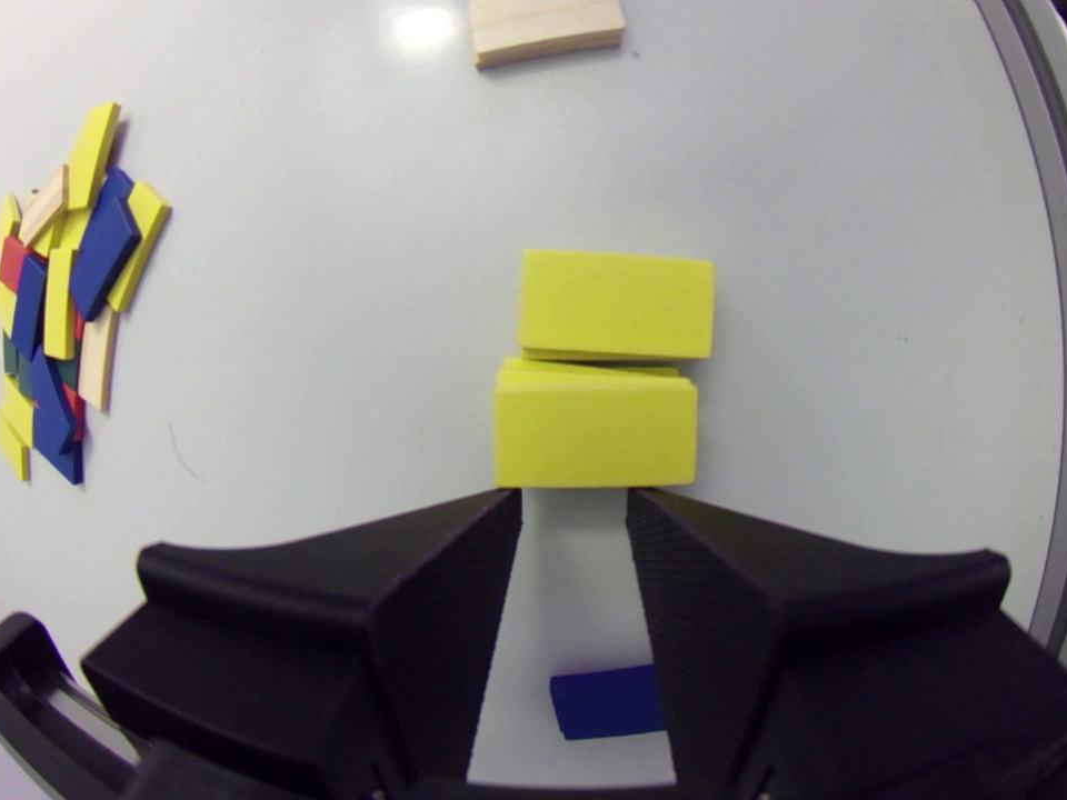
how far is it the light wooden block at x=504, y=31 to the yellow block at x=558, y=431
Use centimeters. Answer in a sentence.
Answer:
They're about 10.1 centimetres apart.
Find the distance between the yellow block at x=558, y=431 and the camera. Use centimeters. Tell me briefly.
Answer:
Approximately 11.0 centimetres.
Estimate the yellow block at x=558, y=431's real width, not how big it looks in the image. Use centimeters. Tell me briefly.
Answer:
Approximately 2.4 centimetres.
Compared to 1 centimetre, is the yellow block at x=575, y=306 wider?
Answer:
yes
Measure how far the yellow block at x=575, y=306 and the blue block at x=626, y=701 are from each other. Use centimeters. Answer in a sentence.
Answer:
It's about 11.1 centimetres.
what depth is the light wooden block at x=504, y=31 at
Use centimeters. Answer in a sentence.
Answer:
The camera is 10.9 centimetres from the light wooden block at x=504, y=31.
